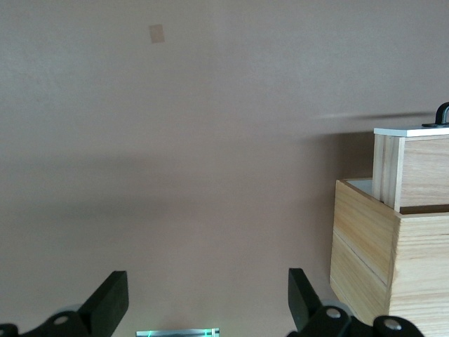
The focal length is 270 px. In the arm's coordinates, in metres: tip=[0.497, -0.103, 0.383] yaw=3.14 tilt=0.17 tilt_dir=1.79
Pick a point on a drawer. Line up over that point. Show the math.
Drawer: at (413, 168)
Where the gripper would land: (213, 153)
Gap right in the image ≈ 0.329 m
Gap up in the image ≈ -0.013 m
Image right, in the arm's axes = (cos(yaw), sin(yaw)) = (cos(3.14), sin(3.14)) = (-1.000, 0.002)
Image up, in the arm's axes = (-sin(yaw), cos(yaw)) = (-0.002, -1.000)
Move = gap right · image right + gap up · image up = 0.329 · (-1.000, 0.002) + (-0.013) · (-0.002, -1.000) = (-0.329, 0.014) m
New position = tip + move = (0.497, -0.103) + (-0.329, 0.014) = (0.168, -0.089) m
Length of the move = √((-0.329)² + 0.014²) = 0.329 m
Lined up before the move (within 0.02 m)? 0.329 ≥ 0.02, so no
